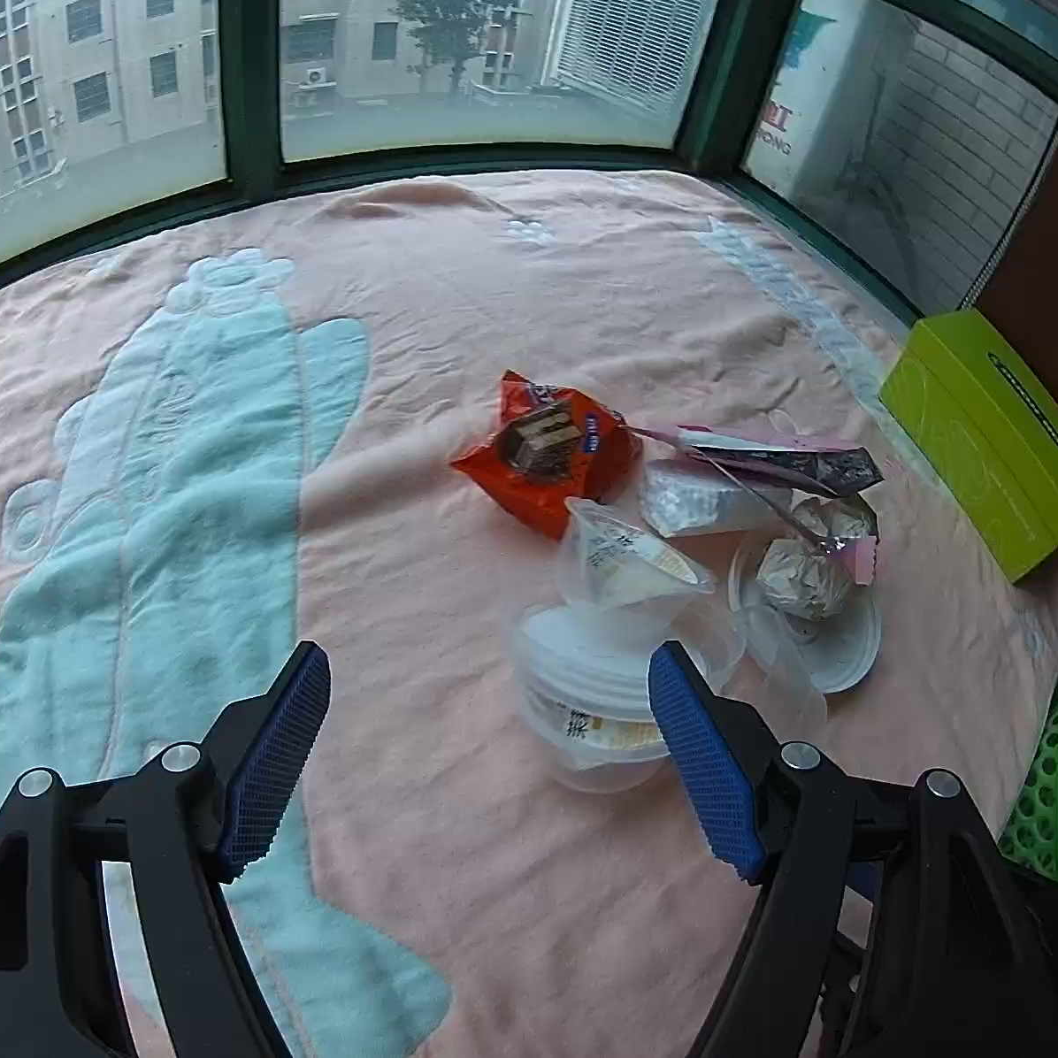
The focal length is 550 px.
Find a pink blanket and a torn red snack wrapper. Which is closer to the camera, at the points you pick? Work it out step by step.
Pink blanket: pixel (577, 923), depth ≈ 15.9 cm
Torn red snack wrapper: pixel (563, 445), depth ≈ 25.2 cm
Comparison: 15.9 < 25.2
Closer to the camera: pink blanket
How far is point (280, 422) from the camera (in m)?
0.279
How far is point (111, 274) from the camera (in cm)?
34.6
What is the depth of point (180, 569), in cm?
22.2
